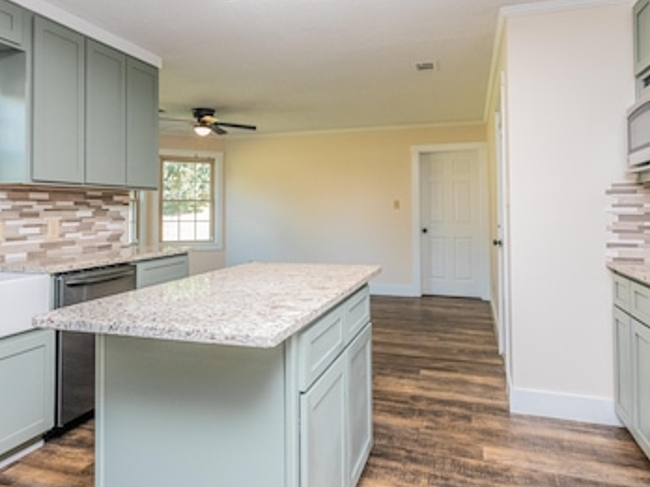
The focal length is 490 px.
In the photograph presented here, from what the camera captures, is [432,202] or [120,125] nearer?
[120,125]

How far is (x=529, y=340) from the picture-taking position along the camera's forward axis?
301 cm

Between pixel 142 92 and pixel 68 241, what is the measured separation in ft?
3.99

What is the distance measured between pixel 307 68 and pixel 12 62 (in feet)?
7.01

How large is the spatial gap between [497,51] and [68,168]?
2985mm

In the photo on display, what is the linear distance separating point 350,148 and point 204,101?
7.68 ft

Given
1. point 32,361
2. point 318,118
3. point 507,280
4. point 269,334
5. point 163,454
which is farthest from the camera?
point 318,118

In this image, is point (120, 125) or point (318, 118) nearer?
point (120, 125)

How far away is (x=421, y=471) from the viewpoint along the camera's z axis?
92.9 inches

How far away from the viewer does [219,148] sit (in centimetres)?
711

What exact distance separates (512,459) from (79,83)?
318 cm

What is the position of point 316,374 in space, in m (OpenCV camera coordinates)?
(-0.03, 0.41, 1.61)

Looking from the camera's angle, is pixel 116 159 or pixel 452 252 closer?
pixel 116 159

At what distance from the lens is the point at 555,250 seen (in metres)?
2.92

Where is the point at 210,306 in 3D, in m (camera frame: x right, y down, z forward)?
(-0.36, 0.19, 1.53)

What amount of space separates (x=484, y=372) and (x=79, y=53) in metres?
3.51

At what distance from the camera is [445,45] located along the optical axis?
348cm

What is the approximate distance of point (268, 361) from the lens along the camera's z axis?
56.5 inches

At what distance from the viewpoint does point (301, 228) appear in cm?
702

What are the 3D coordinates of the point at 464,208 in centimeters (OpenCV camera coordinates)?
(180, -50, 656)

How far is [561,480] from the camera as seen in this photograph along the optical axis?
231cm

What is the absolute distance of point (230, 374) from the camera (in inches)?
57.5

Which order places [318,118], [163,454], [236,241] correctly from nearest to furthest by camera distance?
[163,454] → [318,118] → [236,241]
